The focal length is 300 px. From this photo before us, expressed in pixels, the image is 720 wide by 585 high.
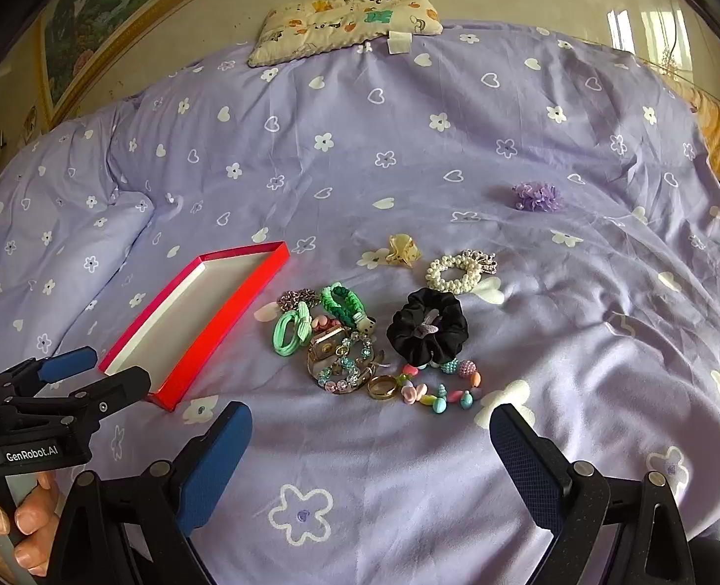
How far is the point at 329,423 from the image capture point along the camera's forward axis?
199mm

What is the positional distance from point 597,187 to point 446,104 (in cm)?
34.3

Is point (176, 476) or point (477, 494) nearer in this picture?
point (176, 476)

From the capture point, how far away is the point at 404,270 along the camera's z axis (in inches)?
13.71

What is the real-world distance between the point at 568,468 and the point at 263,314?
1.117 ft

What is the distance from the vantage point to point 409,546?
124 mm

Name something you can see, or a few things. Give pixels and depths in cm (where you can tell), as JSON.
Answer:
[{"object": "black scrunchie", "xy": [427, 332], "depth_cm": 23.0}, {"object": "pearl bracelet", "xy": [454, 274]}, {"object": "gold ring", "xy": [380, 387]}]

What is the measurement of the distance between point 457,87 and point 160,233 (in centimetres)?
80.8

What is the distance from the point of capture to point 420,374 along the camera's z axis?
226mm

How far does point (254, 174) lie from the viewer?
66.7 cm

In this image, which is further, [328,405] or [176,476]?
[328,405]

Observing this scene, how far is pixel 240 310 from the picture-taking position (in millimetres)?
358

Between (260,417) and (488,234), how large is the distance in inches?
13.03

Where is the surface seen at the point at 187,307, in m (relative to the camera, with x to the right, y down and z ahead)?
(-0.277, 0.018, 0.432)

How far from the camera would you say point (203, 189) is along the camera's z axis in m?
0.712

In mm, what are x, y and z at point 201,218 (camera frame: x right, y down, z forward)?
(-392, -192, 671)

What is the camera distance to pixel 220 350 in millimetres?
311

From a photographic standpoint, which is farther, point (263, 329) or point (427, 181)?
point (427, 181)
